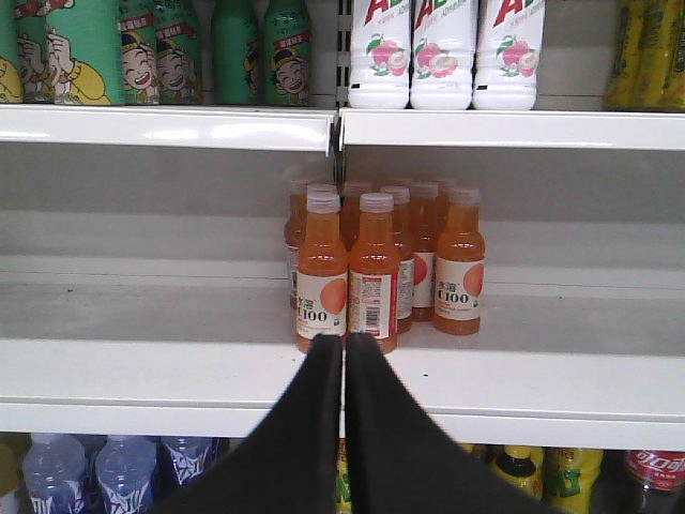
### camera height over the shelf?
approx. 31.6 centimetres

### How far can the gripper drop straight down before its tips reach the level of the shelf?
approx. 25.4 centimetres

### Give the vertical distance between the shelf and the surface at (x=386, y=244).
approx. 13.8 centimetres

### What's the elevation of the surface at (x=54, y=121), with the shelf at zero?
approx. 28.3 centimetres

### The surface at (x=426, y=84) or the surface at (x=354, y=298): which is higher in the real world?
the surface at (x=426, y=84)

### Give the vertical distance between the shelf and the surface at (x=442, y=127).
approx. 28.6 centimetres

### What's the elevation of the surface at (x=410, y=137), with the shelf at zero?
approx. 27.6 centimetres

